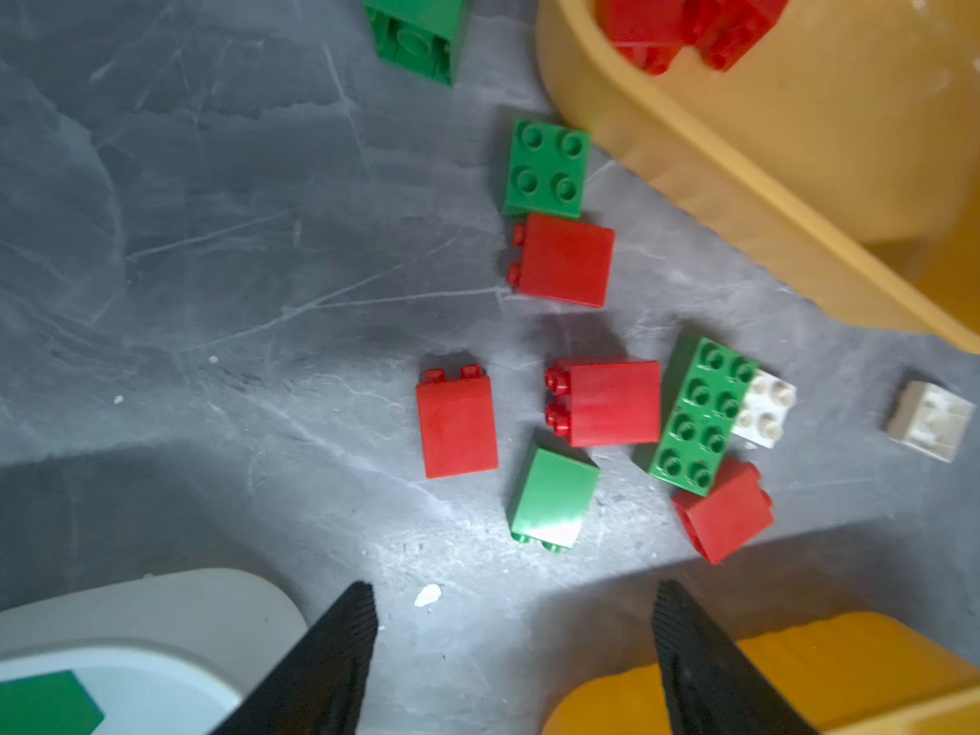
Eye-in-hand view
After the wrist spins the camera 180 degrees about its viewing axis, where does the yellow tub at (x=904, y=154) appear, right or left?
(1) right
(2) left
(2)
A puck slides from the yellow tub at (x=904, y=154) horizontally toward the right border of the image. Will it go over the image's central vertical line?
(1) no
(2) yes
(1)
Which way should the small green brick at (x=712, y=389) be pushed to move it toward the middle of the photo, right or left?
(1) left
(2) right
(1)
